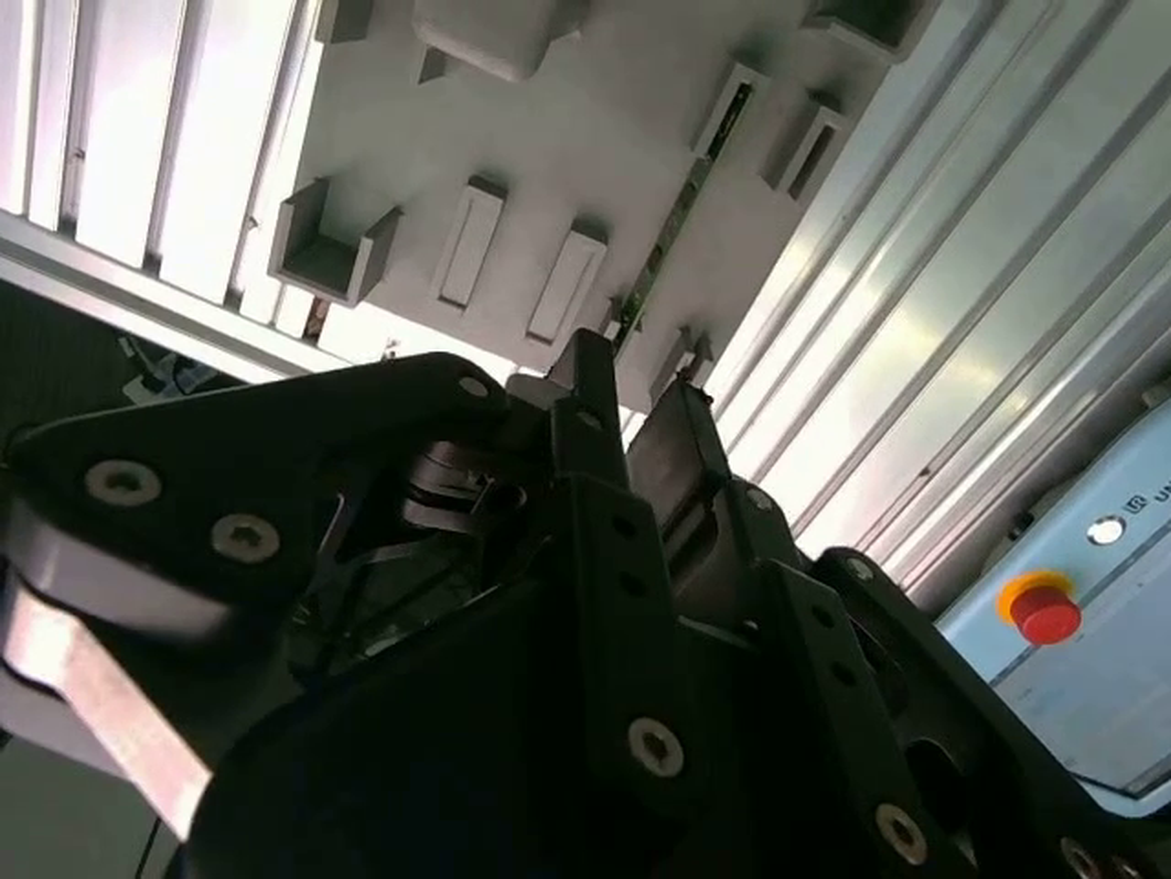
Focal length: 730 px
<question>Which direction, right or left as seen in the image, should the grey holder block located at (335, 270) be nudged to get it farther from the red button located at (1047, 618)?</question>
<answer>left</answer>
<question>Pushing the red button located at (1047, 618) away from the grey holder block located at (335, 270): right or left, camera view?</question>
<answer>right</answer>
